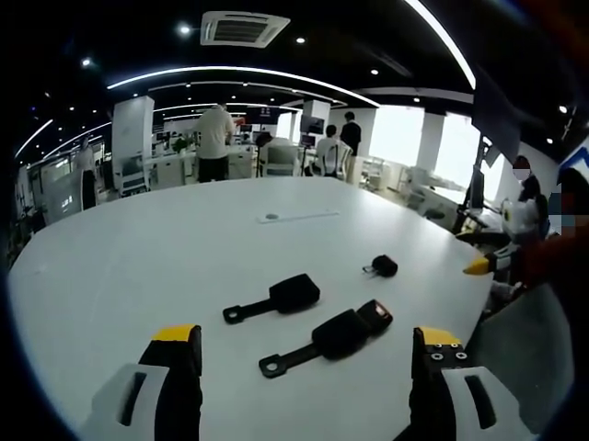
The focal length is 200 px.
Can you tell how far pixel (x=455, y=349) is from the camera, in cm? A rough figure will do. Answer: 6 centimetres
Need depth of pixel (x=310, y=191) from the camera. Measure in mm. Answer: 943 millimetres
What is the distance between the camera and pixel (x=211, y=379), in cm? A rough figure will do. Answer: 17 centimetres
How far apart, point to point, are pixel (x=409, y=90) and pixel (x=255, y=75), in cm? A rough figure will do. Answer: 357 centimetres
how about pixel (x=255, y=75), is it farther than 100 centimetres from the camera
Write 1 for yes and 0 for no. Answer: 1
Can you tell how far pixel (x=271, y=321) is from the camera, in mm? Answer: 279 millimetres
